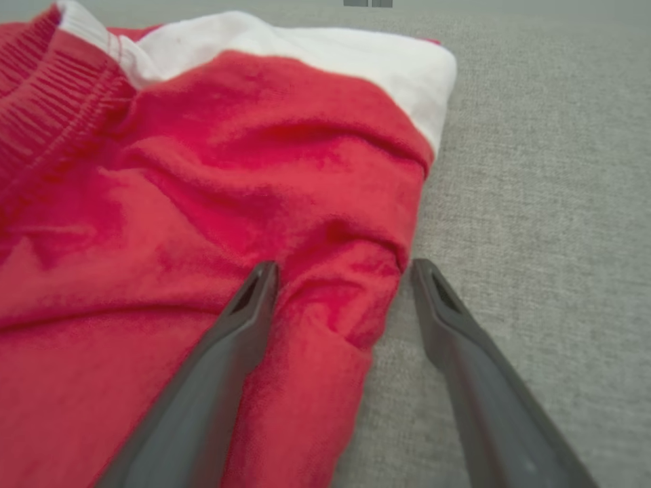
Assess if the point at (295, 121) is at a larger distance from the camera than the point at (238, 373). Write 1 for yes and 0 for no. 1
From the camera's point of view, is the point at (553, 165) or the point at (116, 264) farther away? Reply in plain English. In this photo, of the point at (116, 264) and the point at (553, 165), the more distant one is the point at (553, 165).
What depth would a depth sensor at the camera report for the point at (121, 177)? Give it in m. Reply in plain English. The distance from the camera to the point at (121, 177) is 0.112 meters.
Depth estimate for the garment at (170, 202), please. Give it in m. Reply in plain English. From where the picture was taken, the garment at (170, 202) is about 0.107 meters away.
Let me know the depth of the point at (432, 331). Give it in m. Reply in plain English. The estimated depth of the point at (432, 331) from the camera is 0.086 meters.
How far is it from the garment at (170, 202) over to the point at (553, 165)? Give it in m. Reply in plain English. Measured in 3D, the distance from the garment at (170, 202) to the point at (553, 165) is 0.140 meters.
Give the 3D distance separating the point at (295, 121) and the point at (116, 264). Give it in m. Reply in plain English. distance from the point at (295, 121) to the point at (116, 264) is roughly 0.068 meters
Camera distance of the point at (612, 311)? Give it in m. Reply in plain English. The depth of the point at (612, 311) is 0.094 meters.
